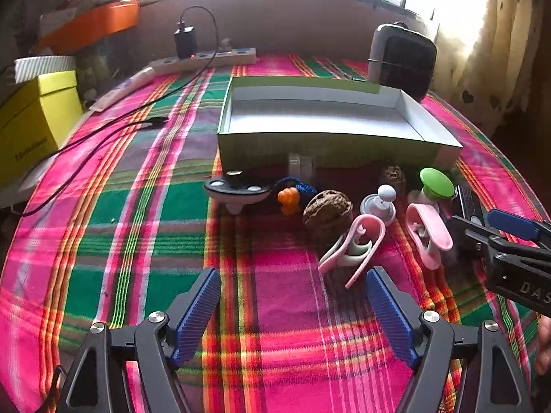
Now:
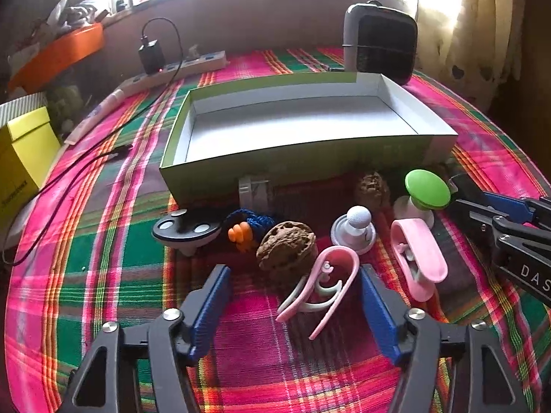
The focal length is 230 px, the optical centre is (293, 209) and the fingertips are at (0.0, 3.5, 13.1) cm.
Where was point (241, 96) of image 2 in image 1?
[277, 90]
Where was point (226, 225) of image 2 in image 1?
[276, 188]
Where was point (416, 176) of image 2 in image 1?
[428, 172]
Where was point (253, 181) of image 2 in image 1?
[301, 156]
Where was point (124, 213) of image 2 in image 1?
[163, 174]
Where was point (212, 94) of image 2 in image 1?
[250, 84]
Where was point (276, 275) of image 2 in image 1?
[319, 232]
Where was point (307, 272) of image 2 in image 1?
[345, 232]
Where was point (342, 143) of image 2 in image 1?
[371, 139]
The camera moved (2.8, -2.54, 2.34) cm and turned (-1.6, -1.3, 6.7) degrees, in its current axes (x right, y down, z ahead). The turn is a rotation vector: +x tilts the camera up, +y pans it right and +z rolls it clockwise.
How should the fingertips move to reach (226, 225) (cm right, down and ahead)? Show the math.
In image 1: (276, 188)
Lens distortion: small
Corrected for the turn = (276, 188) rotated by (1.6, 1.3, -6.7) degrees = (278, 183)
Parallax in x = 278 − 226 = 52 px
Pixels from centre = 278 − 293 = -15 px
Depth = (focal length × move right − pixels from centre × move ahead) / parallax = (230 × 2.8 − (-15) × 2.34) / 52 = (644 − (-35.1)) / 52 = 679.1 / 52 = 13.1 cm
Right of the camera = (x − centre x) × depth / focal length = (226 − 293) × 13.1 / 230 = -3.8 cm
Down from the camera = (y − centre y) × depth / focal length = (225 − 209) × 13.1 / 230 = 0.9 cm
Offset = (right, down, depth) − fingertips = (-3.8, 0.9, 13.1) − (0.0, 3.5, 13.1) = (-3.8, -2.6, 0.0) cm
Between the fingers? no
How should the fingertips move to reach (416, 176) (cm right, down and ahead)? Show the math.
In image 1: (428, 172)
Lens distortion: too large to triangulate
Depth ≈ 13.1 cm
Right of the camera ≈ 7.9 cm
Down from the camera ≈ -2.1 cm
Offset = (right, down, depth) − fingertips = (7.9, -2.1, 13.1) − (0.0, 3.5, 13.1) = (7.9, -5.6, 0.0) cm
Between the fingers? no
